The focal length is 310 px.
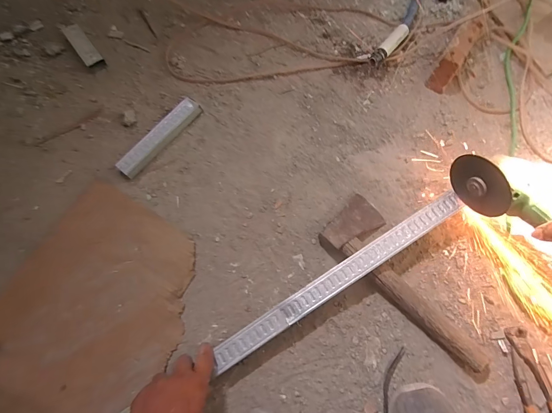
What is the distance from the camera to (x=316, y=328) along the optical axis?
49.7cm

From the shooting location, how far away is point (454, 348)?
1.523 ft

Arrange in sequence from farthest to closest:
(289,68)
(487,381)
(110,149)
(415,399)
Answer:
(289,68) → (110,149) → (487,381) → (415,399)

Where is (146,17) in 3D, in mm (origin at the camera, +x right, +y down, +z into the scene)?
(-276, -406, 674)

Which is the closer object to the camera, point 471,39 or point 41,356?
point 41,356

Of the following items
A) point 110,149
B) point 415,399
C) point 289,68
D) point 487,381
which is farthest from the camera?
point 289,68

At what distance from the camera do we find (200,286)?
0.518 meters

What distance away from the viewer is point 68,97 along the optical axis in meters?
0.610

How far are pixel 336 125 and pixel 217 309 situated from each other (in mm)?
399

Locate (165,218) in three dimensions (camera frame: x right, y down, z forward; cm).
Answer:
(-19.3, 2.2, 54.8)

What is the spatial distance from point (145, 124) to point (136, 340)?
383 millimetres

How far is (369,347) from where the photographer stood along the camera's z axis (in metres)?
0.488

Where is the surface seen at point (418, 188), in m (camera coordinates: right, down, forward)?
(0.259, -0.033, 0.573)

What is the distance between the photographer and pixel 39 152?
0.574 meters

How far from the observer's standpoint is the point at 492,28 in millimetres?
658

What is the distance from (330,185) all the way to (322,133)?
0.105m

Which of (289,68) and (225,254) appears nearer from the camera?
(225,254)

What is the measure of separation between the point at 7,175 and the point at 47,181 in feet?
0.248

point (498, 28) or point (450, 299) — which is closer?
point (450, 299)

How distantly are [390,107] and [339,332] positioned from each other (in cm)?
43.3

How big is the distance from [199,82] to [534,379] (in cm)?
75.5

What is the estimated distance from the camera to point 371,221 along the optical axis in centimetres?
54.1

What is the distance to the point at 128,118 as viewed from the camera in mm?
589
